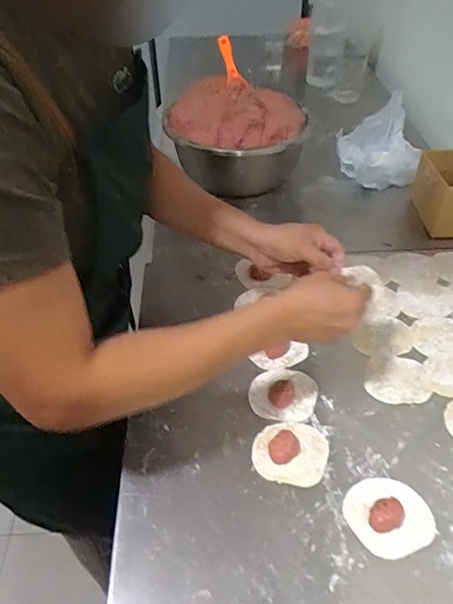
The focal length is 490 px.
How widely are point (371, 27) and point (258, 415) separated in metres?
0.981

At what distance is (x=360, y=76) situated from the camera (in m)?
1.191

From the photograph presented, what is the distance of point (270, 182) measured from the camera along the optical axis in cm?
91.7

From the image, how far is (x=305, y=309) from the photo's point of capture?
1.607 ft

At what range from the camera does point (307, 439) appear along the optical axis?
0.581 m

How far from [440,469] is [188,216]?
470 mm

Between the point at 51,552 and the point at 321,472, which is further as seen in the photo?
the point at 51,552

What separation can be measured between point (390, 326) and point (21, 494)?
0.587m

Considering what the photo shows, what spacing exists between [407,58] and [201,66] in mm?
499

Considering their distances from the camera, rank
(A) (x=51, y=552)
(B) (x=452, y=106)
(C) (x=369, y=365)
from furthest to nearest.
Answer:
1. (A) (x=51, y=552)
2. (B) (x=452, y=106)
3. (C) (x=369, y=365)

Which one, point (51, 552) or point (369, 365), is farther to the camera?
point (51, 552)

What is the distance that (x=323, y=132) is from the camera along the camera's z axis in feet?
3.979

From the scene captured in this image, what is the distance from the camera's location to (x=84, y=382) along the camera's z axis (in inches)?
15.80

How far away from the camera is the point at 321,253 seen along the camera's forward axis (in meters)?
0.608

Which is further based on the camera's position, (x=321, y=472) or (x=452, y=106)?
(x=452, y=106)

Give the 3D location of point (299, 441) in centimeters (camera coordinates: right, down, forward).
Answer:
(8.7, 16.4, 57.8)

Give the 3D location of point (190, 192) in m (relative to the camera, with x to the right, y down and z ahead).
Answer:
(-0.051, -0.157, 0.702)

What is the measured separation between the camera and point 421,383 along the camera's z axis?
2.092 ft

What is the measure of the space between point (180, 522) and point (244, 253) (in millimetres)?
329

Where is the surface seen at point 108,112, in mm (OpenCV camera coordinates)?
(-97, -155, 403)

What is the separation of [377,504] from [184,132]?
0.706m

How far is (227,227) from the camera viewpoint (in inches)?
24.13

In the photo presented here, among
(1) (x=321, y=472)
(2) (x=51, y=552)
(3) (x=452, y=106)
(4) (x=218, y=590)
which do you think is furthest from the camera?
(2) (x=51, y=552)
